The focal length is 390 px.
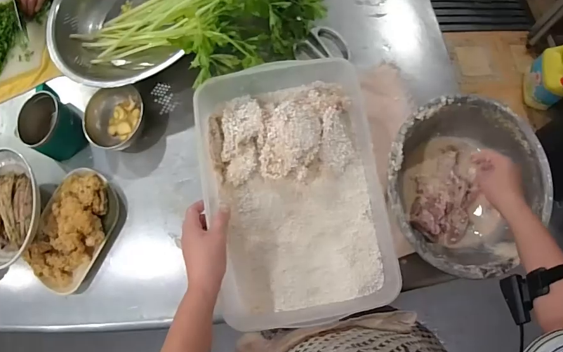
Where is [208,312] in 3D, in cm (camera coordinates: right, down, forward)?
(-9.1, 16.3, 44.9)

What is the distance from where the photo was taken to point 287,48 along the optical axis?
65.4cm

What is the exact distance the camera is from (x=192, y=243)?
1.630 feet

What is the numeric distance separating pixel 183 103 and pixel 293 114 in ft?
0.79

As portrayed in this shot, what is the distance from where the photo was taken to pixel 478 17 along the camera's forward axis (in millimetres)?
1524

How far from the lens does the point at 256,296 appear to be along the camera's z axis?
58.0cm

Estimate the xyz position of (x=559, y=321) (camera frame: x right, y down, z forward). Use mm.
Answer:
(314, 172, 345)

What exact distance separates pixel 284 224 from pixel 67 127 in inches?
16.80

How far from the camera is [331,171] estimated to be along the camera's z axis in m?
0.58

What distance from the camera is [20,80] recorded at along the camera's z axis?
2.285 ft

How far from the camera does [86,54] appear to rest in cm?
67.6

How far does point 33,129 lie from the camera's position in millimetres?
590

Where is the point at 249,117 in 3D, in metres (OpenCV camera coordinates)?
(-0.048, -0.086, 0.576)

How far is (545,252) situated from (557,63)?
1196 mm

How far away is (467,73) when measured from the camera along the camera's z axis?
1.48 meters
